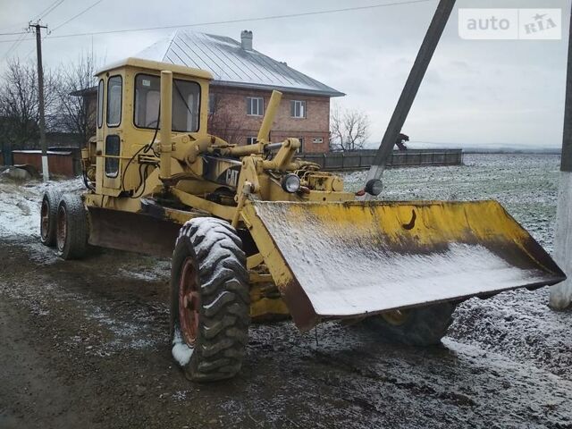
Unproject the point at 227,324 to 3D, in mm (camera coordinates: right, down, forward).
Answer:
(-394, 742, 3730)

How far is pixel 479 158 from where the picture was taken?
48.4m

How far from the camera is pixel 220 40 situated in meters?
37.0

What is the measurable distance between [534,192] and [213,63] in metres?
22.6

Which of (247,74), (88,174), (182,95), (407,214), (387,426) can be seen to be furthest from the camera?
(247,74)

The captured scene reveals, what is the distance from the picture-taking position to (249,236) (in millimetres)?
4965

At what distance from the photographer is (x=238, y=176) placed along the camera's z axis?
212 inches

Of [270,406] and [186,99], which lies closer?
[270,406]

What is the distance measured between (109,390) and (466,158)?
46075mm

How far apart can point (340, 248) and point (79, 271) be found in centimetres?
498

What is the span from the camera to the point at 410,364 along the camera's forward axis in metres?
4.49

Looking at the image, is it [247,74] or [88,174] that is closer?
[88,174]

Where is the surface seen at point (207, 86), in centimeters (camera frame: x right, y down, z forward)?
(-102, -168, 727)

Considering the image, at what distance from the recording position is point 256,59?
36188 mm

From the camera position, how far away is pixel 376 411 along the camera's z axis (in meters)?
3.62

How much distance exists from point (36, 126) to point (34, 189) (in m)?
18.3

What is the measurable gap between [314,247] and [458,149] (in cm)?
3301

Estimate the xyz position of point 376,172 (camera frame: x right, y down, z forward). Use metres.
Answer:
(1.42, -0.67, 8.70)

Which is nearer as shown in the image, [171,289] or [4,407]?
[4,407]

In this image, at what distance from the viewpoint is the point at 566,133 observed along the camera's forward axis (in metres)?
5.73

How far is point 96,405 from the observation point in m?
3.64

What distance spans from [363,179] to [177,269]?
717 inches

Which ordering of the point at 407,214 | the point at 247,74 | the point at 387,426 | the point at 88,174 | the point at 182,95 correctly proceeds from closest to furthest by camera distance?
the point at 387,426
the point at 407,214
the point at 182,95
the point at 88,174
the point at 247,74
